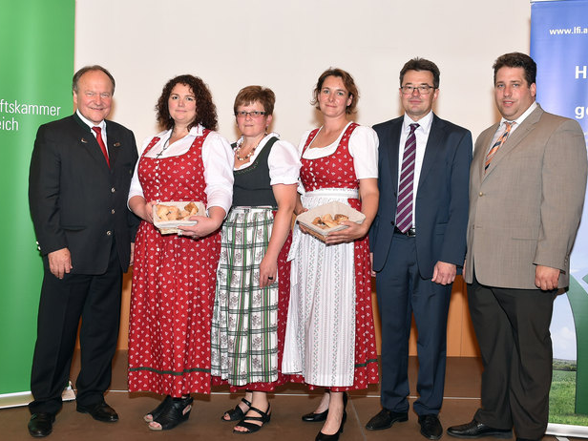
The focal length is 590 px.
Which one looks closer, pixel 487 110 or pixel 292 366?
pixel 292 366

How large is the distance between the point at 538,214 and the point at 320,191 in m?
1.10

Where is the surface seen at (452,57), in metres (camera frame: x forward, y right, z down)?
(5.05, 1.35, -1.38)

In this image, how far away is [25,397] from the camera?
3609 mm

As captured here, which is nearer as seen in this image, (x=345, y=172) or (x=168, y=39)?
(x=345, y=172)

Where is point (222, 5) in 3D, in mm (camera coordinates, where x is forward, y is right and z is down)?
(4966, -596, -1804)

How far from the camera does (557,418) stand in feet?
10.7

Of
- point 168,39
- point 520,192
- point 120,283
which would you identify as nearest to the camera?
point 520,192

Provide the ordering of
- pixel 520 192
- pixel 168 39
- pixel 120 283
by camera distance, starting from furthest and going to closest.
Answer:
1. pixel 168 39
2. pixel 120 283
3. pixel 520 192

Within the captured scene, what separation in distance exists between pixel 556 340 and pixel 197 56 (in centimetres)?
349

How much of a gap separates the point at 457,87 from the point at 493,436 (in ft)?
9.78

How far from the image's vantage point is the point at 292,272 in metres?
3.17

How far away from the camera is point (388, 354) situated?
3.33m

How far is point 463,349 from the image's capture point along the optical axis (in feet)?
16.8

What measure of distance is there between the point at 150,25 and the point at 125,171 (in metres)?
2.06

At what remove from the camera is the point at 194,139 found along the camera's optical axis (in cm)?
316

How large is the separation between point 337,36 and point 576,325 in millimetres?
2990

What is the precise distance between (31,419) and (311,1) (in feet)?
12.4

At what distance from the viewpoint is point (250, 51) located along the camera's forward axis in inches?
196

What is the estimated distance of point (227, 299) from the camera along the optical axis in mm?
3170

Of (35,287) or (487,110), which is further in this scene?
(487,110)

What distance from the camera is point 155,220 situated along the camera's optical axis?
287cm

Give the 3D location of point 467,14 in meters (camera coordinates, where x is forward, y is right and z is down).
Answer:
(5.03, 1.47, -1.74)
